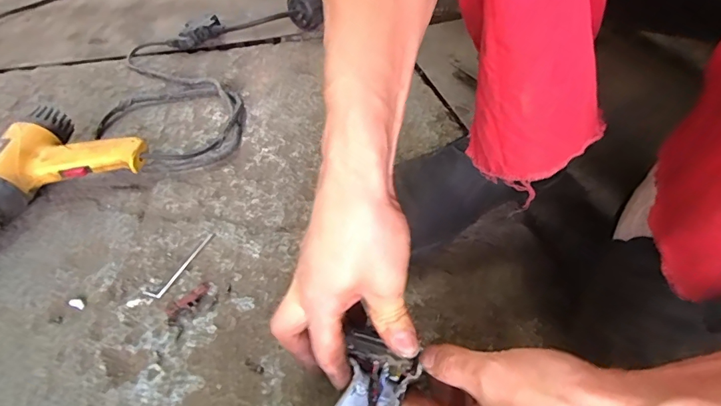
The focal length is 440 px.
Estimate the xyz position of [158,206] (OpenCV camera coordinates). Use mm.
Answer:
(-232, 4, 507)

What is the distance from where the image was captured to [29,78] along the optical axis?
2.568 feet

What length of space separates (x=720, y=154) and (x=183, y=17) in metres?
0.945

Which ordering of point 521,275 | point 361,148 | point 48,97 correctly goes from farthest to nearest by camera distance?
point 48,97
point 521,275
point 361,148

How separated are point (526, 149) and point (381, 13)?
0.430 ft

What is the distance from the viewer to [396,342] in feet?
0.991

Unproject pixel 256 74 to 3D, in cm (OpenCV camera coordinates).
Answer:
(-17.4, -21.4, 73.8)

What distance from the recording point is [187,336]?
38.6 centimetres

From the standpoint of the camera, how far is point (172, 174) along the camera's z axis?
543 millimetres

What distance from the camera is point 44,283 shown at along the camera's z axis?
0.435m

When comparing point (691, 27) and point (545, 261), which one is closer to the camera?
point (545, 261)

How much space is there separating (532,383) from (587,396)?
0.027 meters

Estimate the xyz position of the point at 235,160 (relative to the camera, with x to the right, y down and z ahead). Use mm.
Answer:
(-159, -54, 563)

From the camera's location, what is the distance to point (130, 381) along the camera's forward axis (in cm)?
35.8

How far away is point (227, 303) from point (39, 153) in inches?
11.81

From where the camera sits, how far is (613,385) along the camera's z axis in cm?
22.5

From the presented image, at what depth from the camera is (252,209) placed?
498 millimetres

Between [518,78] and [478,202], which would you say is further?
[478,202]

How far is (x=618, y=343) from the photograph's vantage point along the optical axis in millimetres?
313

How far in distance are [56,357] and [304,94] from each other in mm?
463

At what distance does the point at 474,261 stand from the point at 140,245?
0.346 m

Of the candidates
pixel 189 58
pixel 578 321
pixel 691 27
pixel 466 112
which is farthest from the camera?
pixel 189 58

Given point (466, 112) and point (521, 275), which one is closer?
point (521, 275)
